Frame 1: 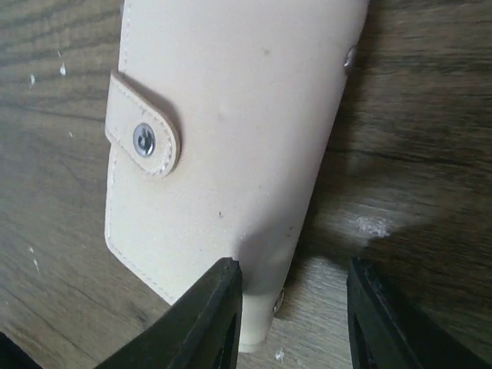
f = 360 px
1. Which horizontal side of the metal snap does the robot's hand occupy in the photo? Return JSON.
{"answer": "right"}
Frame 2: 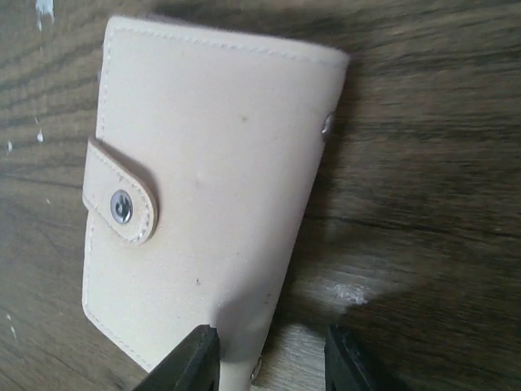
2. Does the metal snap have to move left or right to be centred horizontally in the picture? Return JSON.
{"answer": "right"}
